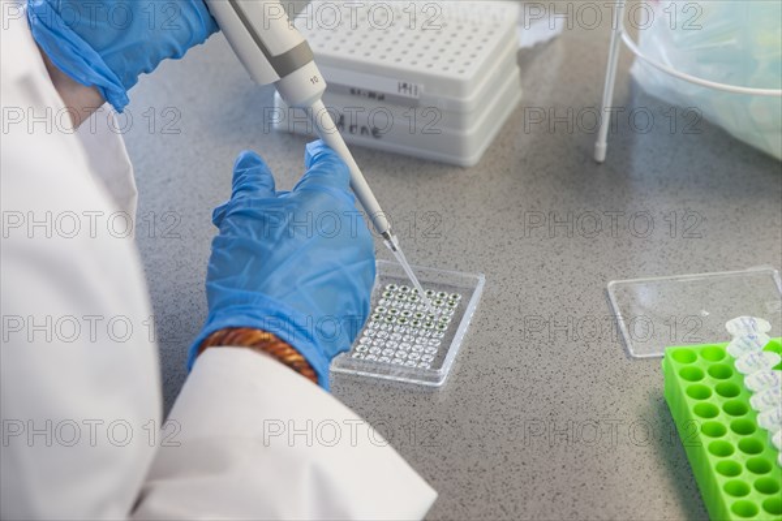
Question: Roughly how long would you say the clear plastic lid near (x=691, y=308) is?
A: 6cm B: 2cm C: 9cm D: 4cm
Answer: C

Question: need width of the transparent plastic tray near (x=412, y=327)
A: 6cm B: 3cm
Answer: A

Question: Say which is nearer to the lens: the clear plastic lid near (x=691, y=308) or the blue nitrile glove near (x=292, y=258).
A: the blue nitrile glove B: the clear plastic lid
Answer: A

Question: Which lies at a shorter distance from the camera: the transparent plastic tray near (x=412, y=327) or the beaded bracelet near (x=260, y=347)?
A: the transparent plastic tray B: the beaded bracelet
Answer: B

